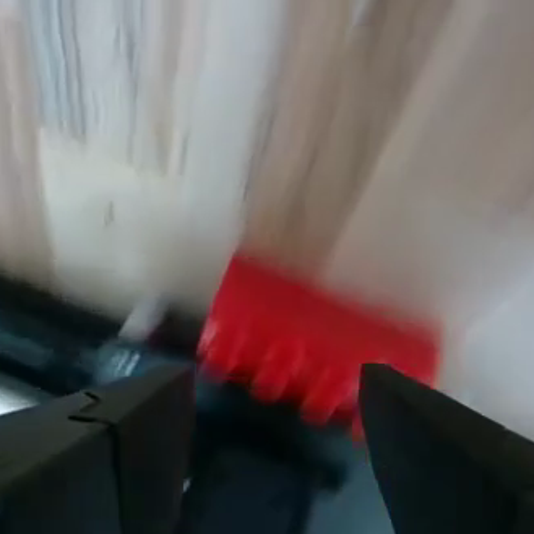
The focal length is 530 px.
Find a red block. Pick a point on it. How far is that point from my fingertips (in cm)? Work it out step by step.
Where the fingertips would meet: at (276, 389), depth ≈ 11.0 cm
Red block: at (312, 344), depth ≈ 13.8 cm
Ahead = object depth − fingertip depth = 13.8 − 11.0 = 2.8 cm
Right of the fingertips ≈ 1.2 cm
Down from the fingertips ≈ -0.7 cm
Distance = √(ahead² + right² + down²) = √(2.8² + 1.2² + (-0.7)²) = 3.1 cm
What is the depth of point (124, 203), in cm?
15.1
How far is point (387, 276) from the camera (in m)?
0.139
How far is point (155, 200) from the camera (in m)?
0.146
